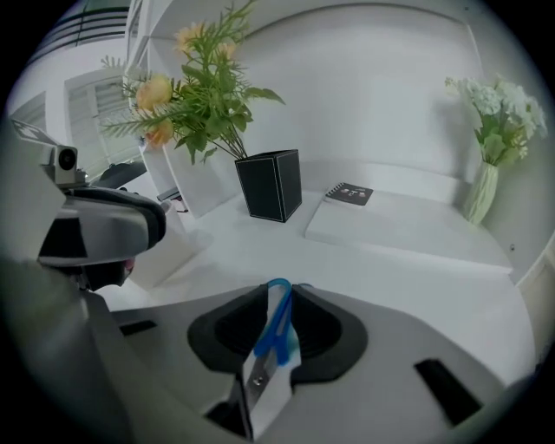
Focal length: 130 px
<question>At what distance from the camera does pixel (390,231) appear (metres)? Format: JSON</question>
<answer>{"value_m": 0.155}</answer>
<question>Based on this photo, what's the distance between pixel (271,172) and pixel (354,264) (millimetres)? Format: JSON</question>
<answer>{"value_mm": 170}</answer>
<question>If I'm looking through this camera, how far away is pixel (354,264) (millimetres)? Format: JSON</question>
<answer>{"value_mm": 142}</answer>
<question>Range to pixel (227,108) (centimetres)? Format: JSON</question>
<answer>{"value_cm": 12.6}</answer>
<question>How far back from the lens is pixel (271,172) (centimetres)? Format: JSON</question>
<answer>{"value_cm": 19.1}</answer>
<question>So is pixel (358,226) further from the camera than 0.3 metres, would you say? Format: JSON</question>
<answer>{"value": false}</answer>
